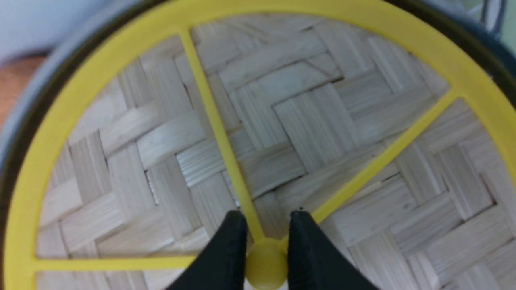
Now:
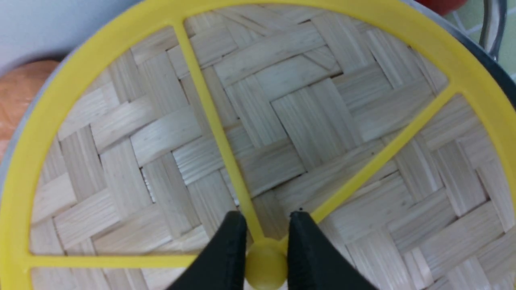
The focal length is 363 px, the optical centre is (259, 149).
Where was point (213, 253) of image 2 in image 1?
on the gripper
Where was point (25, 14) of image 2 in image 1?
[16, 25]
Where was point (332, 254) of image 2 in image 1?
on the gripper
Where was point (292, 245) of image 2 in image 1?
on the gripper
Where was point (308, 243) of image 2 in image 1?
on the gripper
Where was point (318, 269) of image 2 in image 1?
on the gripper
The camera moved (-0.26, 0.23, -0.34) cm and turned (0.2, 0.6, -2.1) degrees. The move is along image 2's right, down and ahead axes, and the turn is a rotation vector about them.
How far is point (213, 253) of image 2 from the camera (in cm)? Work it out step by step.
Match in image 1: it moves with the camera, so can't triangulate
Estimated depth: about 8.9 cm
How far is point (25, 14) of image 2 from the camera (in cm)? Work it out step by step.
Match in image 1: (16, 25)
Lens distortion: small
Corrected for the turn = (16, 25) rotated by (-0.2, -0.6, 2.1) degrees = (15, 17)
Parallax in x = 15 - 25 = -10 px
Pixels from centre = 15 - 259 = -244 px
Depth = (focal length * move right - pixels from centre * move ahead) / parallax = (363 * (-0.26) - (-244) * (-0.34)) / (-10) = (-94.38 - 82.96) / (-10) = -177.34 / (-10) = 17.7 cm
